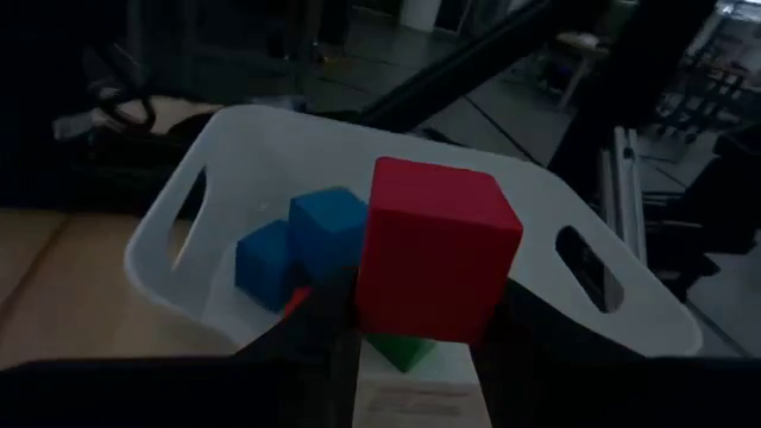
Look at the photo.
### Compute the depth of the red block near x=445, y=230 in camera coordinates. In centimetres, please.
7.3

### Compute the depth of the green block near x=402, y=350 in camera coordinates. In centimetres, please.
18.3

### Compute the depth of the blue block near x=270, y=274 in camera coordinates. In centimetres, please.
18.3

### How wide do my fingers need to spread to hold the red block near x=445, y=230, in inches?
1.1

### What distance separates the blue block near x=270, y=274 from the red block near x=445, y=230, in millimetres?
130

